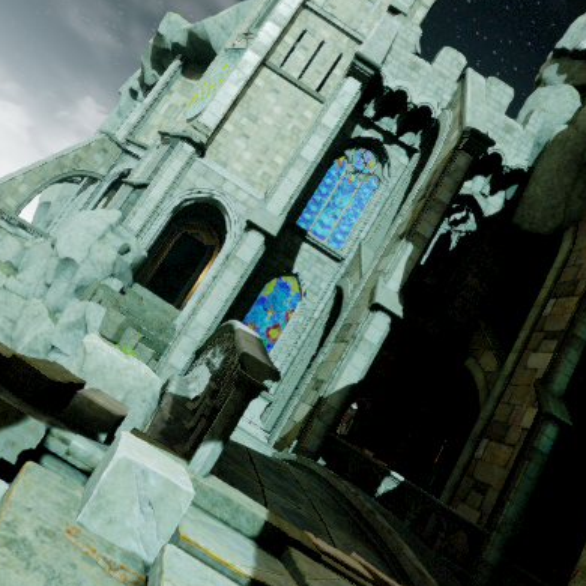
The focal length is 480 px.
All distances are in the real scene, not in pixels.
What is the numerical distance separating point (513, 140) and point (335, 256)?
9.10m

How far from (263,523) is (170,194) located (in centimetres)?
1669

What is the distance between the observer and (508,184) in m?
22.2

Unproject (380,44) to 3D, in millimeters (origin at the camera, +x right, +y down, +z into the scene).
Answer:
(3010, -8805, 17216)

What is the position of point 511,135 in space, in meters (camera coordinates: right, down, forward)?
(9.14, -6.71, 21.45)

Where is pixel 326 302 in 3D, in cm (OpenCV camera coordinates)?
(127, 37, 1988)

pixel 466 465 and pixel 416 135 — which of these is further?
pixel 416 135

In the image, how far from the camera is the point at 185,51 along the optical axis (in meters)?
26.2

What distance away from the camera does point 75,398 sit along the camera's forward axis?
11.3ft

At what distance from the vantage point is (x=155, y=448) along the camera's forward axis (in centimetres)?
360

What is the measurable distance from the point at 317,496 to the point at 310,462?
9.10 ft

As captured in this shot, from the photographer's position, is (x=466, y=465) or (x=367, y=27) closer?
(x=466, y=465)

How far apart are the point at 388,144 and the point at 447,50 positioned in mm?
4650

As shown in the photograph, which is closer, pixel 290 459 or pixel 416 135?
pixel 290 459

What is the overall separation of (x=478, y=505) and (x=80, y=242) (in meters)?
15.5

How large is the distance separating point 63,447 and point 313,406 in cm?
1061

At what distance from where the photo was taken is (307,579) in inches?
120

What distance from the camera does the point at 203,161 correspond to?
63.0 ft

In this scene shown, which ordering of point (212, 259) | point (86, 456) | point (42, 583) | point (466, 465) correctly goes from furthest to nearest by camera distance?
point (212, 259)
point (466, 465)
point (86, 456)
point (42, 583)

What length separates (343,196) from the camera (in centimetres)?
2714

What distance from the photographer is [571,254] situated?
59.2 ft

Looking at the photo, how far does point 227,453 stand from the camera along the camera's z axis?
6410 millimetres

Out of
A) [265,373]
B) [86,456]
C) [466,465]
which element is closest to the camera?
[86,456]
